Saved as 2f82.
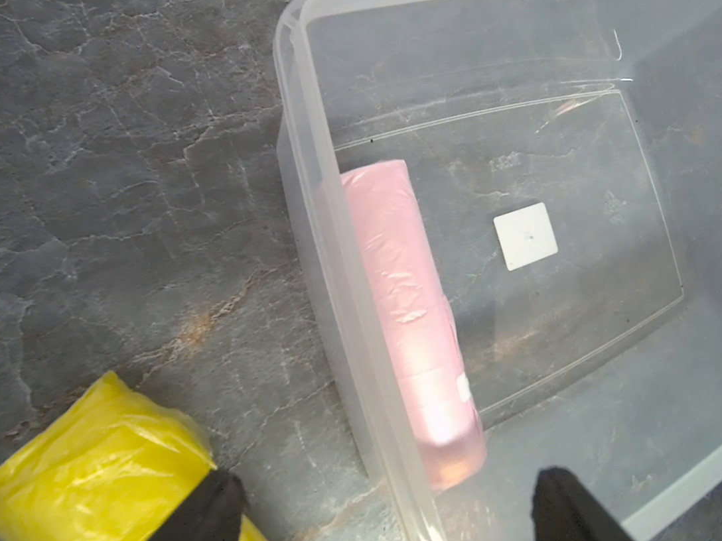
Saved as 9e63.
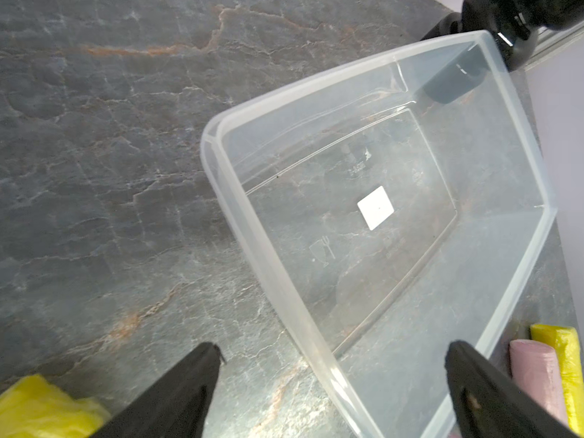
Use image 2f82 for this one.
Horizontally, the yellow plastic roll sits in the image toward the left.
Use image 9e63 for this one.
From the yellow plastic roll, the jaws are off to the left as seen in the photo.
